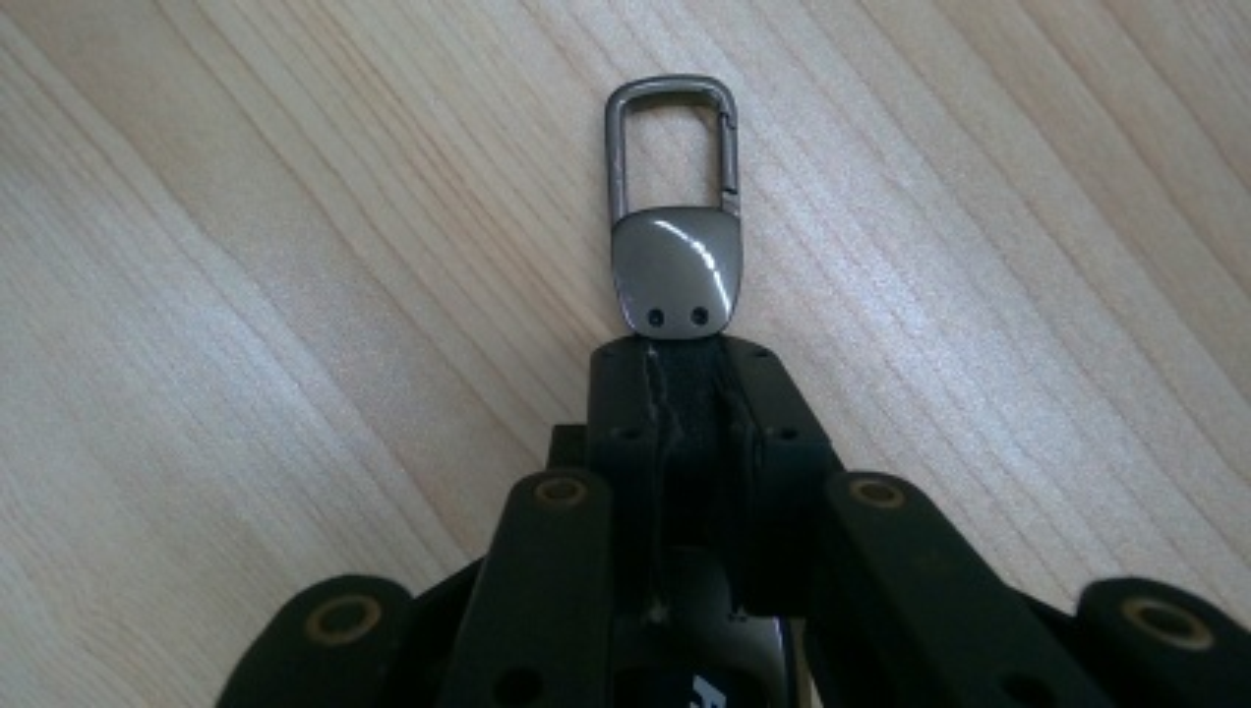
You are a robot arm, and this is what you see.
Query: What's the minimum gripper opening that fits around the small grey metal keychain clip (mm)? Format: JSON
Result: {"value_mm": 20}
